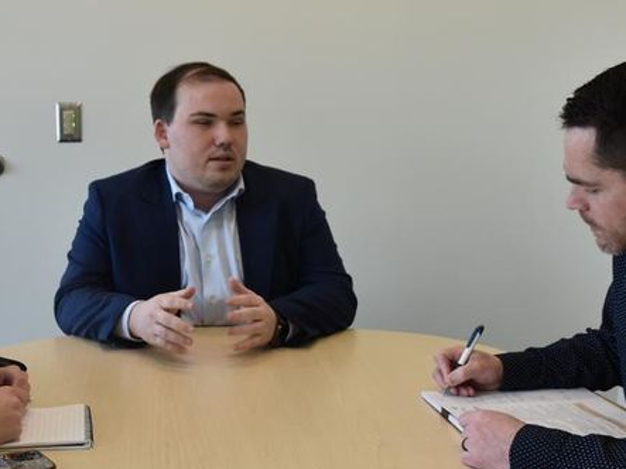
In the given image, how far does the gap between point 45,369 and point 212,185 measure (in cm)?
70

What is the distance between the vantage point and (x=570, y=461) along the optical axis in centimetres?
124

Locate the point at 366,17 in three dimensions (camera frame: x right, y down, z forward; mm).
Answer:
(195, -794, 3188)

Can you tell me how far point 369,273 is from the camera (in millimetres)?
3318

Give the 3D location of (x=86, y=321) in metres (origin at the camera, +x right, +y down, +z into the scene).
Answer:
(-0.54, 0.21, 2.03)

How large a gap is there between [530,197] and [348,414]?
209 centimetres

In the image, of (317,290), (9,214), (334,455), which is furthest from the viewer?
(9,214)

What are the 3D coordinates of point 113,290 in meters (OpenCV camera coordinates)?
(-0.53, 0.15, 2.27)

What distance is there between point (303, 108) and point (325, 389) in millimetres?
1629

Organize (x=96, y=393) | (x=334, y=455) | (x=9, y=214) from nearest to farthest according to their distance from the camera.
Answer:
(x=334, y=455), (x=96, y=393), (x=9, y=214)

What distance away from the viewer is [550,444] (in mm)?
1269

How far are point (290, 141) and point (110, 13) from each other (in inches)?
30.6

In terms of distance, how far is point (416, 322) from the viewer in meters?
3.40

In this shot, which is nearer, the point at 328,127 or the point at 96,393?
the point at 96,393

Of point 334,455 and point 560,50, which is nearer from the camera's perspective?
point 334,455

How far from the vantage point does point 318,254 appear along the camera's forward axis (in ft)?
7.85

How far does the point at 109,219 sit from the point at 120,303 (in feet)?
1.16

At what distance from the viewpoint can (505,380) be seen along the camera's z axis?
1703 millimetres

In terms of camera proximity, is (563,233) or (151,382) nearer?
(151,382)

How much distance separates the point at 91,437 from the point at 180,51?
1.89 m

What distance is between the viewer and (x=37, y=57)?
2.91m

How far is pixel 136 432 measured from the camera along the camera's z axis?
57.2 inches

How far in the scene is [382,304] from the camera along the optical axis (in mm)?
3356
